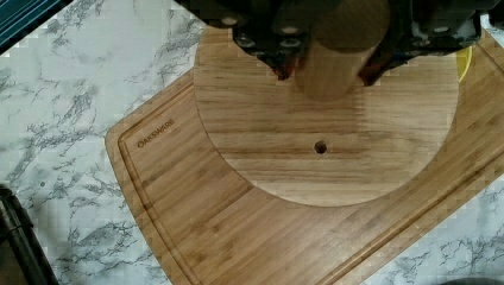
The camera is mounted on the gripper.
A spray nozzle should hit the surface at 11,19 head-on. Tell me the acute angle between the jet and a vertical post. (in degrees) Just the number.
22
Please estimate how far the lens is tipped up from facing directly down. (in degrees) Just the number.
15
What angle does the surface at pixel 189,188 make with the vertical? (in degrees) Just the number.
89
